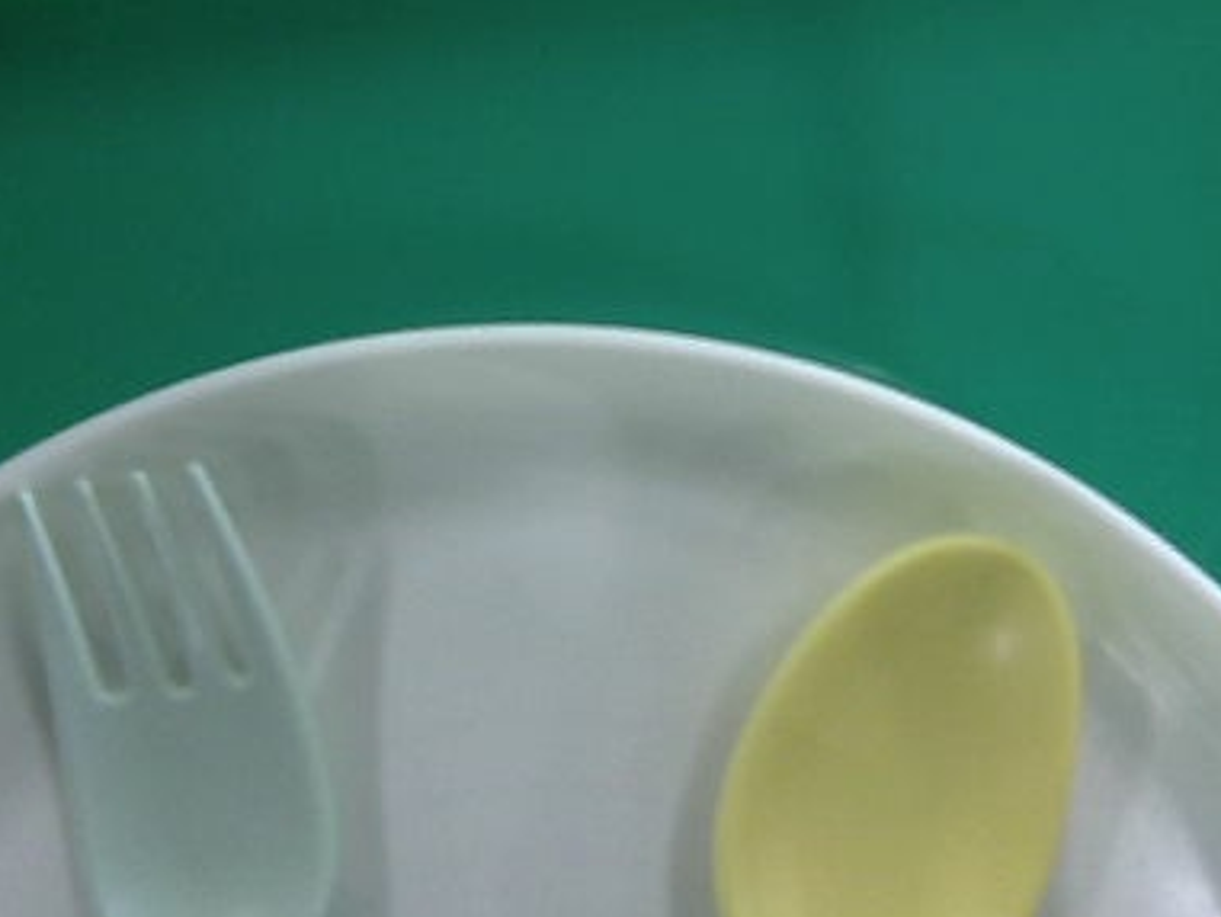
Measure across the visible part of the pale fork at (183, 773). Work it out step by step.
Real size ≈ 2.5 cm
Endpoints: (63, 793), (319, 751)
Size in pixels = √((319 − 63)² + (793 − 751)²) = 259 px
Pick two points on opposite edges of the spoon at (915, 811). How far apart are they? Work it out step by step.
Real size ≈ 3.4 cm
Endpoints: (724, 770), (1062, 843)
Size in pixels = √((1062 − 724)² + (843 − 770)²) = 346 px
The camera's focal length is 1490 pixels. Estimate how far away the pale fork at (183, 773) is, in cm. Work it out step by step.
Distance from the camera = focal length × real size ÷ size in pixels = 1490 × 2.5 ÷ 259 = 14.4 cm
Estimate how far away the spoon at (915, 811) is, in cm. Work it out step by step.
Distance from the camera = focal length × real size ÷ size in pixels = 1490 × 3.4 ÷ 346 = 14.6 cm
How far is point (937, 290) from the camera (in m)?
0.155
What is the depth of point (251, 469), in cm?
14.2
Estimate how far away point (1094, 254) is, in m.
0.155
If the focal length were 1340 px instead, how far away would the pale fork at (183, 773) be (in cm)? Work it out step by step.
Distance from the camera = focal length × real size ÷ size in pixels = 1340 × 2.5 ÷ 259 = 12.9 cm
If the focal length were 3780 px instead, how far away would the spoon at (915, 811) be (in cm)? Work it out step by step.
Distance from the camera = focal length × real size ÷ size in pixels = 3780 × 3.4 ÷ 346 = 37.1 cm
